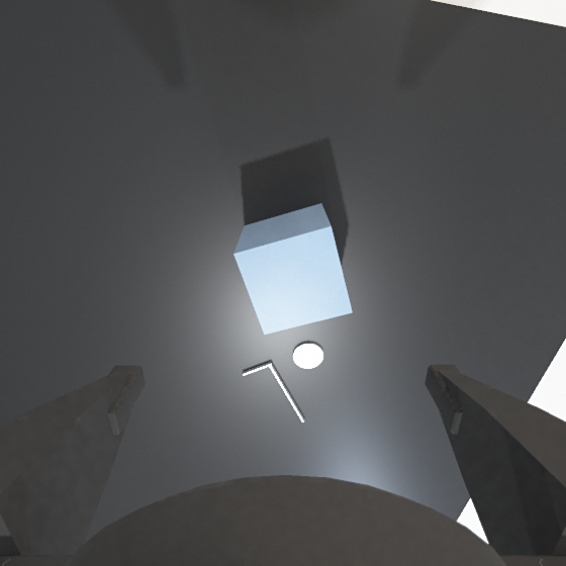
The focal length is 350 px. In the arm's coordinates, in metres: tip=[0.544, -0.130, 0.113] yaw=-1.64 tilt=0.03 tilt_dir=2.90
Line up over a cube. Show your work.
Cube: at (292, 270)
Going straight down, the gripper lands at: (285, 282)
Error right in the image ≈ 0.004 m
Error up in the image ≈ 0.007 m
Image right, in the arm's axes = (cos(yaw), sin(yaw)) = (cos(-1.64), sin(-1.64)) = (-0.069, -0.998)
Image up, in the arm's axes = (-sin(yaw), cos(yaw)) = (0.998, -0.069)
Move = error right × image right + error up × image up = 0.004 × (-0.069, -0.998) + 0.007 × (0.998, -0.069) = (0.007, -0.004) m
New position = tip + move = (0.544, -0.130) + (0.007, -0.004) = (0.551, -0.134) m
Distance to move = √(0.007² + (-0.004)²) = 0.008 m
Lined up before moving (within 0.02 m)? 0.008 < 0.02, so yes
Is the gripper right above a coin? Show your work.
Coin: at (307, 355)
Going straight down, the gripper lands at: (285, 282)
Error right in the image ≈ 0.017 m
Error up in the image ≈ -0.081 m
Image right, in the arm's axes = (cos(yaw), sin(yaw)) = (cos(-1.64), sin(-1.64)) = (-0.069, -0.998)
Image up, in the arm's axes = (-sin(yaw), cos(yaw)) = (0.998, -0.069)
Move = error right × image right + error up × image up = 0.017 × (-0.069, -0.998) + (-0.081) × (0.998, -0.069) = (-0.082, -0.011) m
New position = tip + move = (0.544, -0.130) + (-0.082, -0.011) = (0.462, -0.141) m
Distance to move = √((-0.082)² + (-0.011)²) = 0.083 m
Lined up (within 0.02 m)? 0.083 ≥ 0.02, so no
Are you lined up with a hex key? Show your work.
Hex key: at (280, 382)
Going straight down, the gripper lands at: (285, 282)
Error right in the image ≈ -0.004 m
Error up in the image ≈ -0.107 m
Image right, in the arm's axes = (cos(yaw), sin(yaw)) = (cos(-1.64), sin(-1.64)) = (-0.069, -0.998)
Image up, in the arm's axes = (-sin(yaw), cos(yaw)) = (0.998, -0.069)
Move = error right × image right + error up × image up = -0.004 × (-0.069, -0.998) + (-0.107) × (0.998, -0.069) = (-0.107, 0.011) m
New position = tip + move = (0.544, -0.130) + (-0.107, 0.011) = (0.437, -0.119) m
Distance to move = √((-0.107)² + 0.011²) = 0.108 m
Lined up (within 0.02 m)? 0.108 ≥ 0.02, so no
